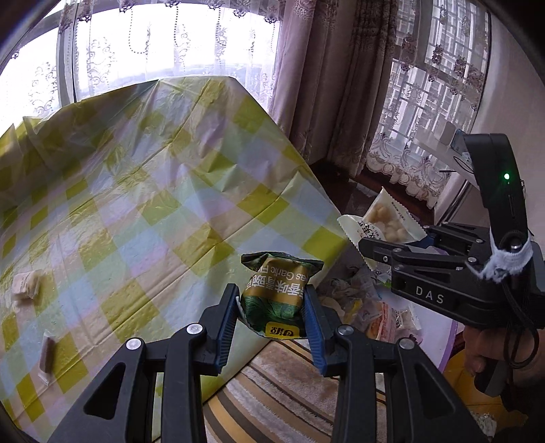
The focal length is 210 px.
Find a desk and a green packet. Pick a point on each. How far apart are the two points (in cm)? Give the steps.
Desk: at (136, 191), depth ~ 29.3 cm
Green packet: at (279, 289), depth ~ 11.2 cm
Offset in the image plane ~ 24.8 cm
Depth offset = 29.3 - 11.2 = 18.1 cm
Straight-line distance = sqrt(offset in the image plane**2 + depth offset**2) = sqrt(24.8**2 + 18.1**2) = 30.7 cm
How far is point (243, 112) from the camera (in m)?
0.30
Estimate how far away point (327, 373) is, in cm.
6.6
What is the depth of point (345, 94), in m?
1.20
